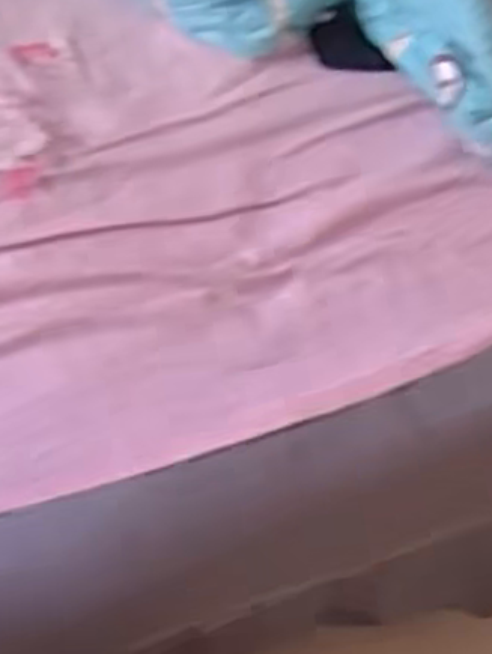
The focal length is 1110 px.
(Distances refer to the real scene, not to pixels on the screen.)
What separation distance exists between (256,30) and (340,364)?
389 millimetres

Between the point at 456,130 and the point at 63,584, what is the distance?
0.60m

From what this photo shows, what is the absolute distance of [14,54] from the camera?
3.904ft

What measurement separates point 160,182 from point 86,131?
4.03 inches

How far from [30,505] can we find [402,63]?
0.62 m

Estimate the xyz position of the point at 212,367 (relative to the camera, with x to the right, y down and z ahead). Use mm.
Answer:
(-32, 37, 1054)

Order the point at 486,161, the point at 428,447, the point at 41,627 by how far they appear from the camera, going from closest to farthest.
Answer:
the point at 41,627, the point at 428,447, the point at 486,161

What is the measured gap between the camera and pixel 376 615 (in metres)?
1.33

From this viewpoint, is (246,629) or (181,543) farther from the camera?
(246,629)

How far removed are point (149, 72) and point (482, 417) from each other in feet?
1.67

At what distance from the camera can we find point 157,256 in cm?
109.8

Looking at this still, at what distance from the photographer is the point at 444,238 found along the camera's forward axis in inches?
44.53

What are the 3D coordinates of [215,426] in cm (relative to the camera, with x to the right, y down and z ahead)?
(-2.8, 8.8, 102.3)

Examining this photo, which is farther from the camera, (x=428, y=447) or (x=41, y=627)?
(x=428, y=447)

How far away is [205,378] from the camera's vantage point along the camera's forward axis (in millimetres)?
1049

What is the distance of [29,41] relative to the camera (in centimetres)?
120.0

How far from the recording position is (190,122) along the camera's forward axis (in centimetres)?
118.3

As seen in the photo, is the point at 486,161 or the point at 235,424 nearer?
the point at 235,424

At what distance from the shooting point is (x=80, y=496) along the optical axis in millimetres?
977

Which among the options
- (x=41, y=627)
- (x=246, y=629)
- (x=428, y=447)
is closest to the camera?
(x=41, y=627)

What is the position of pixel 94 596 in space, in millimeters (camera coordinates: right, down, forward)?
(-130, 226, 967)

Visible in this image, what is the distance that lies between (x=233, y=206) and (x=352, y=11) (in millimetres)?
282

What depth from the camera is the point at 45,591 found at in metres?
0.95
